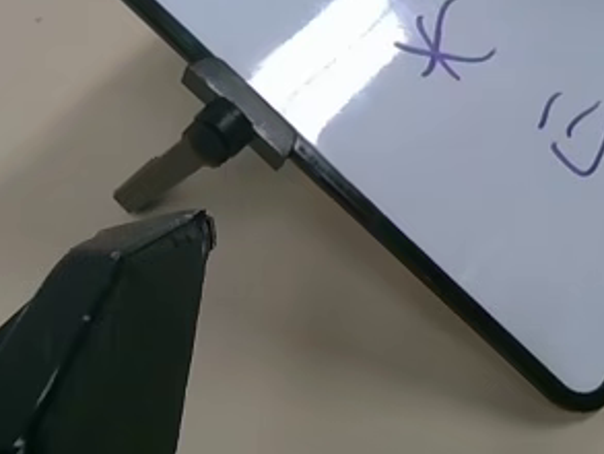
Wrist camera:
Depth-wise, which is further back, point (547, 300) or point (97, 318)?
Answer:
Looks like point (547, 300).
Measure how far point (475, 133) and point (7, 393) are from each other.
Answer:
My estimate is 18.4 cm.
Along the viewing direction, how far away is point (7, 393)?
Answer:
Point (7, 393) sits about 6.6 cm away.
how far apart point (526, 337) and point (547, 300)
Answer:
Estimated: 1.3 cm.
Please report the distance between the lens and point (475, 133).
Answer:
23.1 cm, roughly.
depth of point (526, 337)
Answer:
21.7 cm from the camera.
From this vantage point, how far off is point (553, 67)?
Answer:
That's 24.3 cm.
what is distance between point (97, 318) and point (213, 11)
Answer:
About 16.4 cm apart.
